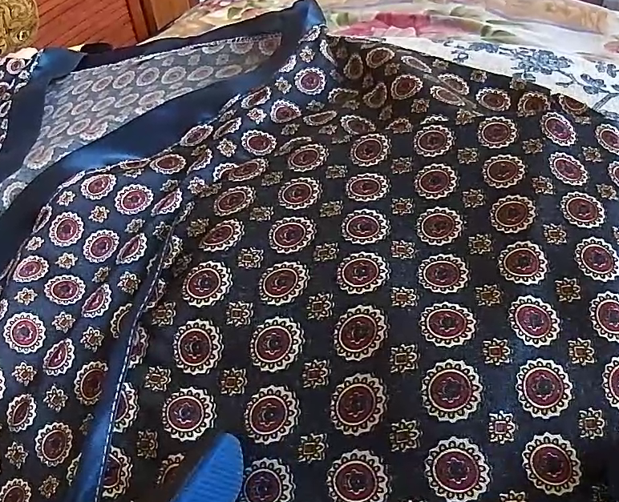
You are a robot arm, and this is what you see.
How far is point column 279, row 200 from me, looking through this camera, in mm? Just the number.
173
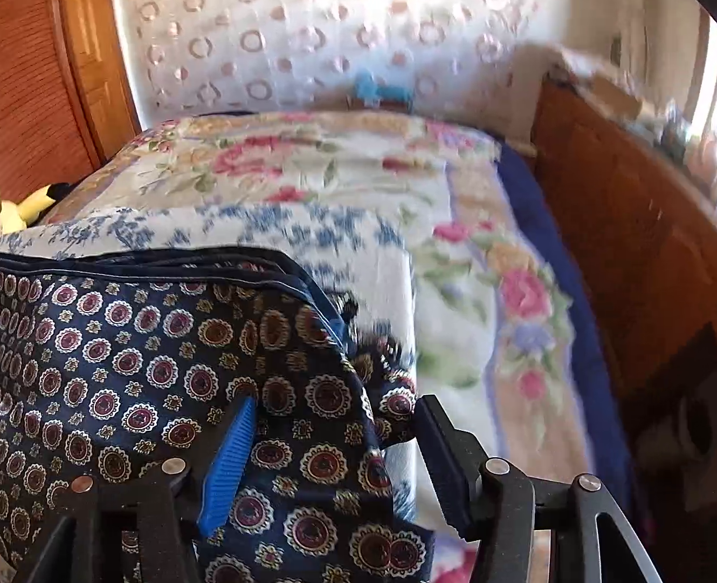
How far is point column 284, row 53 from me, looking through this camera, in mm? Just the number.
1361
